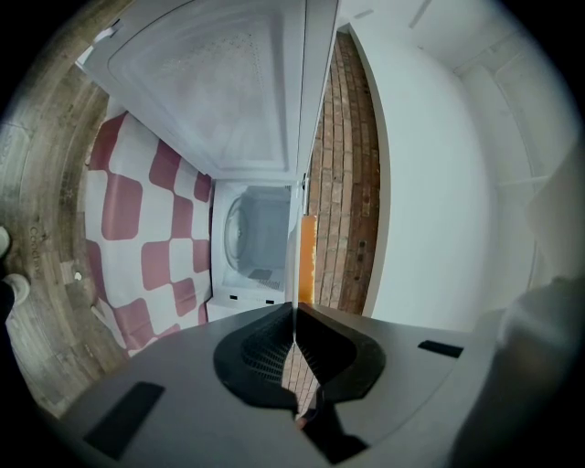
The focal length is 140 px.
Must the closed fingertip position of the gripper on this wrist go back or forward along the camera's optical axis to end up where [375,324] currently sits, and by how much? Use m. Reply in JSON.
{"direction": "back", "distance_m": 0.046}

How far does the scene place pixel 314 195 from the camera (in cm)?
68.9

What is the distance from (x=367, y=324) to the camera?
0.212 feet

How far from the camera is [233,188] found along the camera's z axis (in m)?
0.362

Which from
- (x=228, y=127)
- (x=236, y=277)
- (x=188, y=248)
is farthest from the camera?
(x=236, y=277)

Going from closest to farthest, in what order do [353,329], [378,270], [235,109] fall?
[353,329]
[235,109]
[378,270]

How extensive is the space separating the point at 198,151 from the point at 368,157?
0.825 metres

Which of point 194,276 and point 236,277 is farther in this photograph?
point 236,277

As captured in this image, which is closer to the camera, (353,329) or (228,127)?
(353,329)

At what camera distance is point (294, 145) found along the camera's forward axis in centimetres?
20.2

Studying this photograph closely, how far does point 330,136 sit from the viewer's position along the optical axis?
676mm

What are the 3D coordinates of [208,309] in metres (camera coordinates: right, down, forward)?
(-0.224, 0.206, 0.309)

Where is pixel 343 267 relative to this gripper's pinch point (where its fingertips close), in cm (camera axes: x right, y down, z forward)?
(26.4, 13.1, 59.1)

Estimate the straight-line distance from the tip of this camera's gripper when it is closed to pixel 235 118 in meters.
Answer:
0.230

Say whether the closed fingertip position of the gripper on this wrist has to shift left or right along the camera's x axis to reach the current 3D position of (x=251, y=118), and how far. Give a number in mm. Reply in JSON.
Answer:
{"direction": "left", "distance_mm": 63}

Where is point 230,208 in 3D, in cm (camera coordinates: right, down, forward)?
(-17.6, -6.9, 37.3)

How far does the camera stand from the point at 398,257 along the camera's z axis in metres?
0.558

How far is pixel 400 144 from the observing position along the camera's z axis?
0.537m

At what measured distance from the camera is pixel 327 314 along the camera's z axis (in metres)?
0.083

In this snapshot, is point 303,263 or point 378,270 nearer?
point 303,263

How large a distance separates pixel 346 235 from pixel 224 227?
0.584 meters

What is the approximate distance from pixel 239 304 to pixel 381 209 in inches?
28.78

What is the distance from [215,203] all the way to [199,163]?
0.378 feet

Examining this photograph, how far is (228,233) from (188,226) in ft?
0.412

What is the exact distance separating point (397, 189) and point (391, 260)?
0.340m

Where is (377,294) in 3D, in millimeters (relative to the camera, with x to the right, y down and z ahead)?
(409, 299, 573)

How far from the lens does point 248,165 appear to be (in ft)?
0.866
